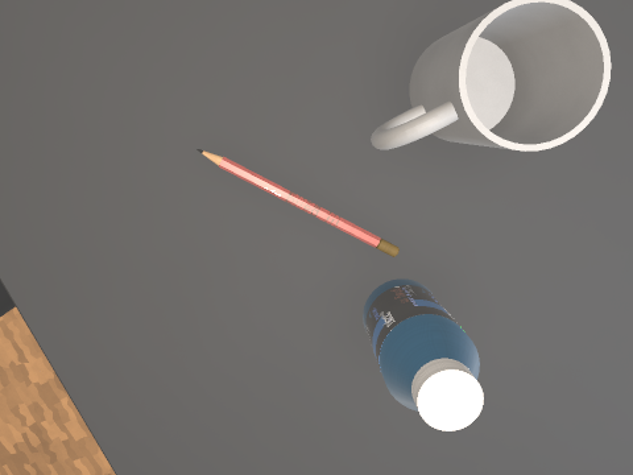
Looking through the camera, the bottle at pixel 423,354 is about 29.0 centimeters away.
The depth at point 206,356 is 39.1 centimeters.
The mug at pixel 508,79 is at a depth of 36.2 centimeters.
The distance from the camera to the pencil at pixel 302,203 is 36.8 centimeters.
Point 108,73 appears at a camera distance of 35.3 centimeters.
The pencil at pixel 302,203 lies at a distance from point 290,0 of about 12.0 centimeters.
The photo places point 131,471 at a depth of 40.4 centimeters.
The 3D distance between the bottle at pixel 423,354 and the mug at pixel 508,79 comes to 17.7 centimeters.
